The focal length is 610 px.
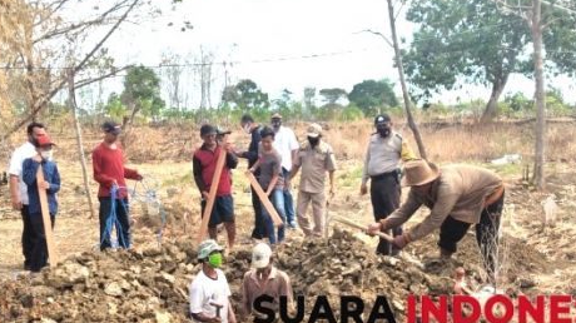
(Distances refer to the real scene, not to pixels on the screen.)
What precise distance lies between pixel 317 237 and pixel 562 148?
12.3 m

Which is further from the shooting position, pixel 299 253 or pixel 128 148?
pixel 128 148

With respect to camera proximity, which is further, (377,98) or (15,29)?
(377,98)

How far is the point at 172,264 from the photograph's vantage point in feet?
18.3

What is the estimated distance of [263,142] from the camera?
22.1ft

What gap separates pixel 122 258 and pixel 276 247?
155 centimetres

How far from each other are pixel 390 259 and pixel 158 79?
939 inches

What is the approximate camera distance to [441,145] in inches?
663

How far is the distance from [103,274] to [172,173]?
36.0 ft

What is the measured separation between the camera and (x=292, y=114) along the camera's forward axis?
27655 millimetres

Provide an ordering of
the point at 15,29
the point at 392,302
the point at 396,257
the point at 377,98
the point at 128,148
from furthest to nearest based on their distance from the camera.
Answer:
the point at 377,98
the point at 128,148
the point at 15,29
the point at 396,257
the point at 392,302

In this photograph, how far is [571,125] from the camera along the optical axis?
1704 centimetres

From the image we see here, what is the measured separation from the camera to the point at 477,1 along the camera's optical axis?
20.3 meters

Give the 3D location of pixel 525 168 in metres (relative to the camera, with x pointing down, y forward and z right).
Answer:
(0.14, 12.00, 4.70)

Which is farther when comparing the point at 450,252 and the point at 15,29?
the point at 15,29

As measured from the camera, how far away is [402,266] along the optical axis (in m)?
4.86

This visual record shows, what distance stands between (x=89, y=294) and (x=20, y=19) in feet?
23.6

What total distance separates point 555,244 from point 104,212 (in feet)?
16.8

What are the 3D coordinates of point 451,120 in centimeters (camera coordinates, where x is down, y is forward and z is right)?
(-143, 2126, 574)

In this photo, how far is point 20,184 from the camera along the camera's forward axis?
19.2 ft

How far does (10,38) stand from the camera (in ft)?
32.7

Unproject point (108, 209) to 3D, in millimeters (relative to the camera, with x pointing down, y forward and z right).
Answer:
(484, 6104, -1805)

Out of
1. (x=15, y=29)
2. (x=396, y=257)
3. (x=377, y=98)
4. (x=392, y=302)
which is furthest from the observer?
(x=377, y=98)
